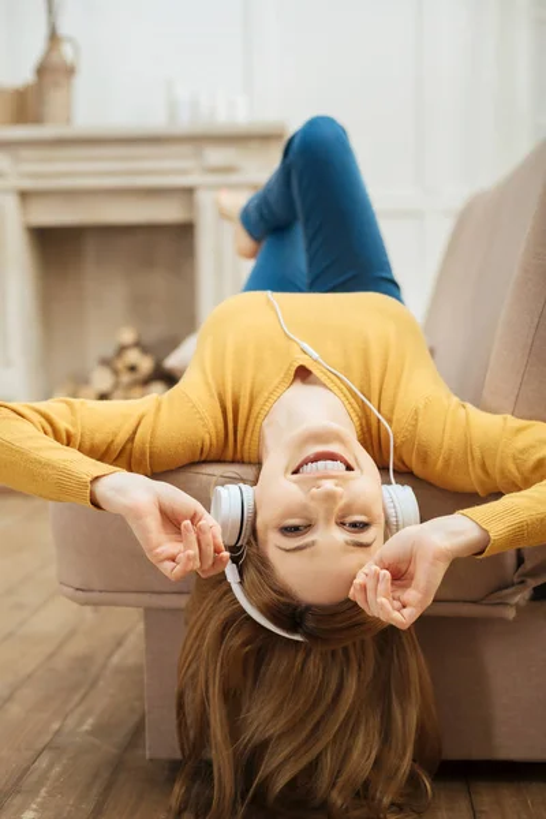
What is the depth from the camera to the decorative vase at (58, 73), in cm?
375.8
